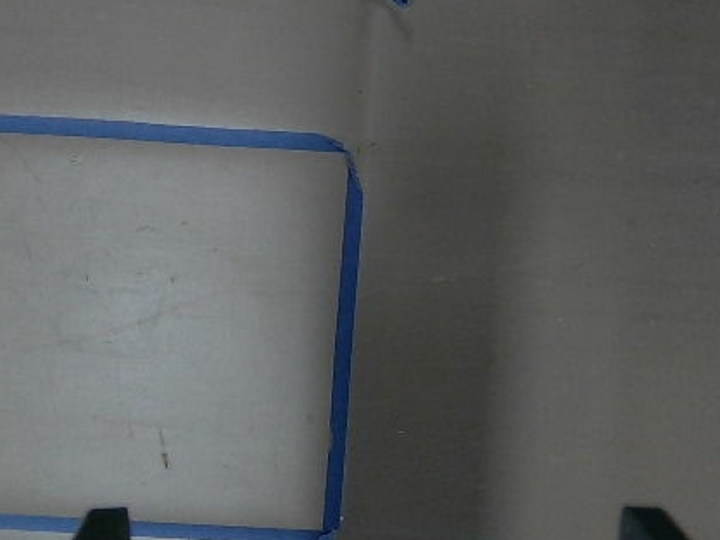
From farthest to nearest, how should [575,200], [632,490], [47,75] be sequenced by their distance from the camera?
[632,490] > [575,200] > [47,75]

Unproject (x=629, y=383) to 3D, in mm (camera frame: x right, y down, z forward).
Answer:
(159, 67, 486)

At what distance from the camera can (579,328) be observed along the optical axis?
18.78 inches

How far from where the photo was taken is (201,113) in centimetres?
44.1

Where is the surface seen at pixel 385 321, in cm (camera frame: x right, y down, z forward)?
(1.5, 3.0, 47.0)

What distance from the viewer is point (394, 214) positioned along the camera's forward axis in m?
0.458

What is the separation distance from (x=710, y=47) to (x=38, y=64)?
372mm

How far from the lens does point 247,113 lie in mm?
442

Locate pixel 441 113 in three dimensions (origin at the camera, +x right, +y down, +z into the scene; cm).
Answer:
(4.5, -8.8, 44.8)

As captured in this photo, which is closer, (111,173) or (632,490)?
(111,173)

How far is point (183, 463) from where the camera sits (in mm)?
481

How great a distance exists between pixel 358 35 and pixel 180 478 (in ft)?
0.920

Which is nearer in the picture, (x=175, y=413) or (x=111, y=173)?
(x=111, y=173)

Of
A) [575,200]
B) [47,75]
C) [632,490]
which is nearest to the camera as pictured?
[47,75]

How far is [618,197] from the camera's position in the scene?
463 mm

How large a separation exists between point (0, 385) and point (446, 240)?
0.274 metres

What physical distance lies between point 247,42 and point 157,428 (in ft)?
0.760

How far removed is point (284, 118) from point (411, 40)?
0.271 ft

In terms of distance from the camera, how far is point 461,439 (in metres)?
0.487

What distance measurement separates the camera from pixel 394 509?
0.494m

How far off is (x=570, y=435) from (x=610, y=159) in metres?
0.165

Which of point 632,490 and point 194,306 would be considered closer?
point 194,306

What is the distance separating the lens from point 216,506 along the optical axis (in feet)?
1.600
